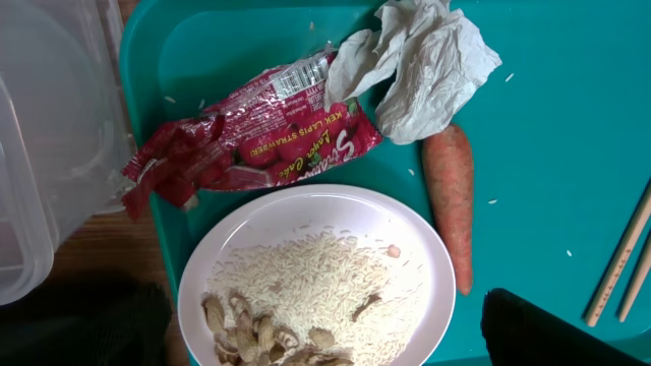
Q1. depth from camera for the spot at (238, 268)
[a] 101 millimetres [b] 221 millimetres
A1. [b]

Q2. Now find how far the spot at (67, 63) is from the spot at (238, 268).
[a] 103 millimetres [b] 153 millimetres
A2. [b]

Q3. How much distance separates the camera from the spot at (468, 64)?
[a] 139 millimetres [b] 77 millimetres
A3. [a]

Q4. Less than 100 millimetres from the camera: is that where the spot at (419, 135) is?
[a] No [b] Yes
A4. [a]

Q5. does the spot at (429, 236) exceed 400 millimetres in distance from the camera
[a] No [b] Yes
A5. [a]

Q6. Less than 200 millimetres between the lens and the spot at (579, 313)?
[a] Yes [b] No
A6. [b]

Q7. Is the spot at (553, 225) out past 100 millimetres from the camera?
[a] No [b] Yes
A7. [b]

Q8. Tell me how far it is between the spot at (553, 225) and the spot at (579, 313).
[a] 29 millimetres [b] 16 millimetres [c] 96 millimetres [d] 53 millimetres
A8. [c]

